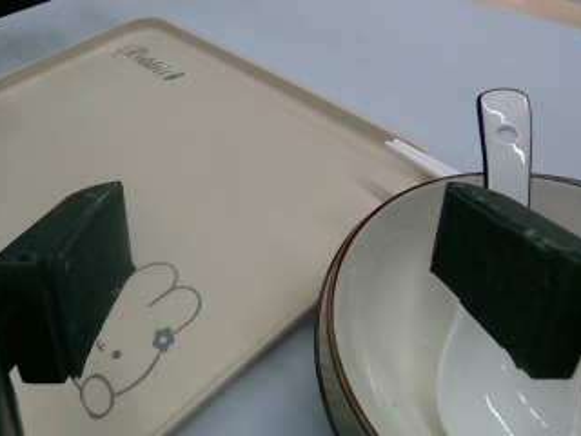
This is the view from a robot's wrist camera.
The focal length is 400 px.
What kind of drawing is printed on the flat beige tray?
A cartoon rabbit outline
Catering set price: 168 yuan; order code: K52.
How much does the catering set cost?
The catering set costs 168 yuan.
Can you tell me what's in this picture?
A beige tray with a rabbit drawing lies on a pale surface beside a white, dark-rimmed bowl holding a white spoon, with two dark gripper fingers in front.
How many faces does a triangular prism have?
Five faces
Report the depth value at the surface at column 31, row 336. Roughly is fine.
7 cm
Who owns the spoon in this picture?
I can't tell from the photo who owns the spoon.
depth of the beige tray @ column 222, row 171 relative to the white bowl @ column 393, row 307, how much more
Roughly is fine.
12 cm
